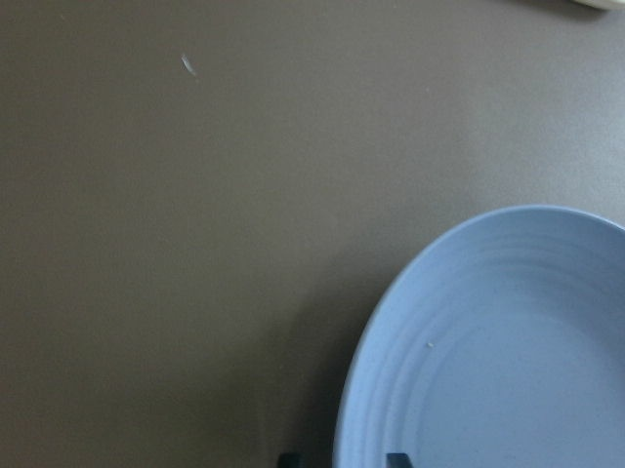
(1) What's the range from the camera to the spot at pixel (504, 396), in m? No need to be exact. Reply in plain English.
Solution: The distance between the lens and the spot at pixel (504, 396) is 0.21 m.
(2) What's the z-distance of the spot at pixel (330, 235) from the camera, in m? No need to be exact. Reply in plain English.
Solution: Seen from the camera, the spot at pixel (330, 235) lies at a depth of 0.21 m.
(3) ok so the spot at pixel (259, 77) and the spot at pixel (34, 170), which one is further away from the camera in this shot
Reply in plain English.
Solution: Of the spot at pixel (259, 77) and the spot at pixel (34, 170), the more distant from the viewpoint is the spot at pixel (259, 77).
